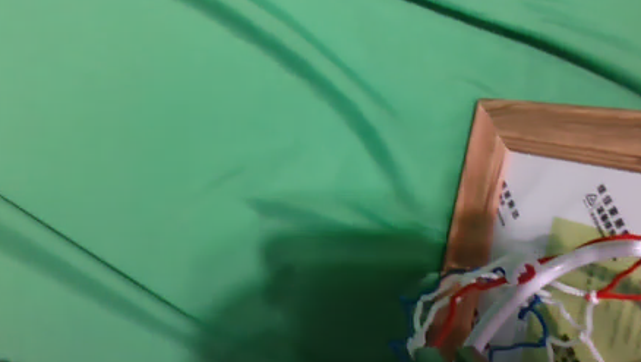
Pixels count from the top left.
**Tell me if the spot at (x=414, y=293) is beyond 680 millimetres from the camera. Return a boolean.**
false

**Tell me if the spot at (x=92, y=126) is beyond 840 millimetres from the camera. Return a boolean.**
false

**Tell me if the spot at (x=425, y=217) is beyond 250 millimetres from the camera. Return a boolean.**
true

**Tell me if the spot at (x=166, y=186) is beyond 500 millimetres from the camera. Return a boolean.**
false

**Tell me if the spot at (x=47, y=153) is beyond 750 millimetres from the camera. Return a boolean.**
false

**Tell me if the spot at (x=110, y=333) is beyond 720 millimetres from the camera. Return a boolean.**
false

